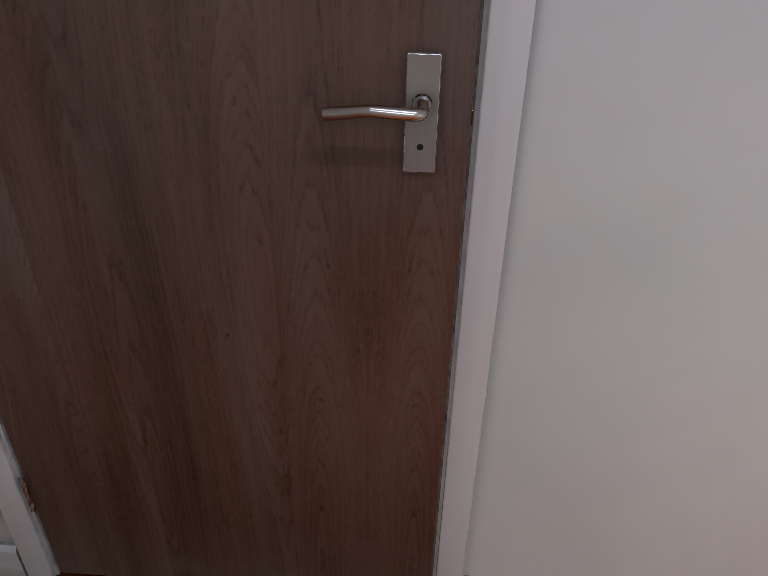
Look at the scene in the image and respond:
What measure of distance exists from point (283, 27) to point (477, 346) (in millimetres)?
515

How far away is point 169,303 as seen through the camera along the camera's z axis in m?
0.98

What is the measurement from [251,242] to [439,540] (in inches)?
26.66

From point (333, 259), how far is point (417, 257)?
0.396 ft

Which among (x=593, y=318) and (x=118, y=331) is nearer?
(x=593, y=318)

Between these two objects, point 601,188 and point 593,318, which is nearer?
point 601,188

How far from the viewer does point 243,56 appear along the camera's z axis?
78.0cm

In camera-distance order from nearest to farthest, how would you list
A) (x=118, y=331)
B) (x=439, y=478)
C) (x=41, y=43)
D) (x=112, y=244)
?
(x=41, y=43) → (x=112, y=244) → (x=118, y=331) → (x=439, y=478)

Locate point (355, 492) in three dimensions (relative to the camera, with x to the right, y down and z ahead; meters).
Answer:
(-0.052, 0.373, 1.162)

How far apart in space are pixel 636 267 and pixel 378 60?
45.0cm

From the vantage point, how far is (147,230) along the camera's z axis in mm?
914

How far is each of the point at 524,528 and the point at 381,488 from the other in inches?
10.91

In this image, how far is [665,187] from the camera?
2.709ft

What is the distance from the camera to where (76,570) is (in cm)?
134.3

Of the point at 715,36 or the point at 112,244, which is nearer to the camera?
the point at 715,36

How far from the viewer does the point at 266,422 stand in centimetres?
108.9

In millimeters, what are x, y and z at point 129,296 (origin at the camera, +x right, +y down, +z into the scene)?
(-389, 13, 975)

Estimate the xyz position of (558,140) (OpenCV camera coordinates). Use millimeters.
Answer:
(220, -186, 804)

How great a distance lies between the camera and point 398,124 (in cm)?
81.0

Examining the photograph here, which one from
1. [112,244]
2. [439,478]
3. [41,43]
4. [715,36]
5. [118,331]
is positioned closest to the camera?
[715,36]

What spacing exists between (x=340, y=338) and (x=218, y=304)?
19.3cm

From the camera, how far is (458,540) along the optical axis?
118.5 cm

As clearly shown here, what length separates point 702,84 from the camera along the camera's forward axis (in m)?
0.76
